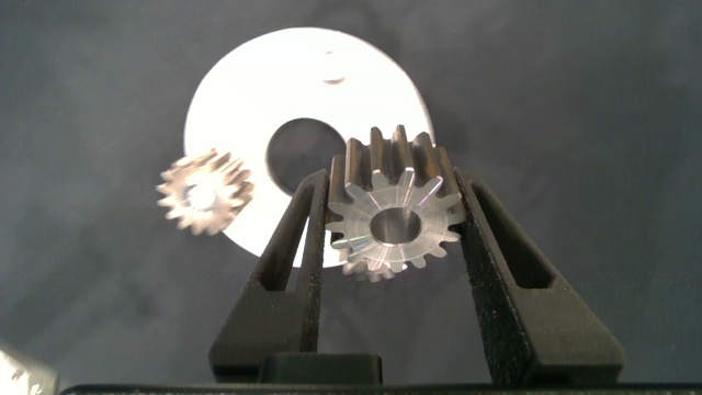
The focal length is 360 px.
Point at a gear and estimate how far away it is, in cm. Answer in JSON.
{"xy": [205, 188], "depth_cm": 17.9}
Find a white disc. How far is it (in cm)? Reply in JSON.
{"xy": [305, 72], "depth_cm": 18.5}
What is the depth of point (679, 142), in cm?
20.0
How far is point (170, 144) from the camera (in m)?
0.205
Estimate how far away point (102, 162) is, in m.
0.210
